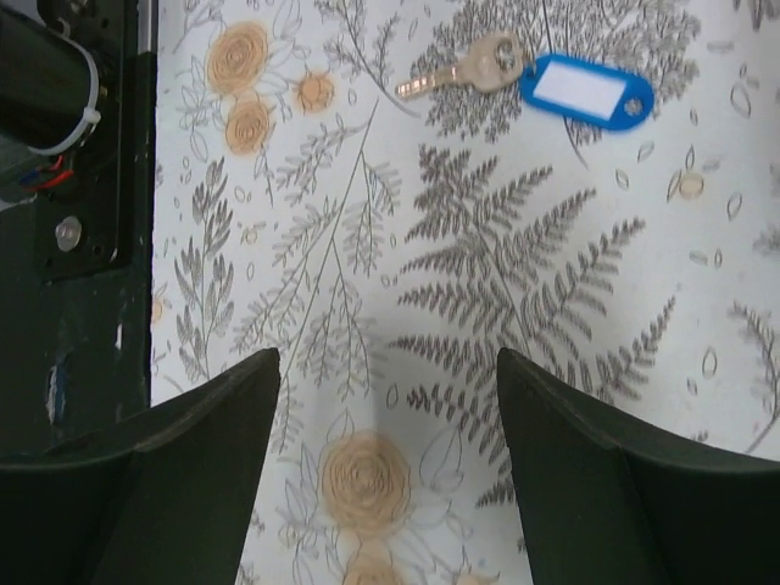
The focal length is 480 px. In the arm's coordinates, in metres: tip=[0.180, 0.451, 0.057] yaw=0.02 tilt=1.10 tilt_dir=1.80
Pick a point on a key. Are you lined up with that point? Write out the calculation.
Key: pixel (478, 70)
Spot straight below the gripper: (425, 365)
Error right in the picture ≈ 0.025 m
Error up in the picture ≈ 0.118 m
Picture right, in the arm's axes = (cos(yaw), sin(yaw)) = (cos(0.02), sin(0.02)) = (1.000, 0.020)
Picture up, in the arm's axes = (-sin(yaw), cos(yaw)) = (-0.020, 1.000)
Move = error right · picture right + error up · picture up = 0.025 · (1.000, 0.020) + 0.118 · (-0.020, 1.000) = (0.023, 0.118) m
Target = tip + move = (0.180, 0.451) + (0.023, 0.118) = (0.203, 0.569) m
Distance to move = √(0.023² + 0.118²) = 0.120 m
Lined up (within 0.02 m)? 0.120 ≥ 0.02, so no
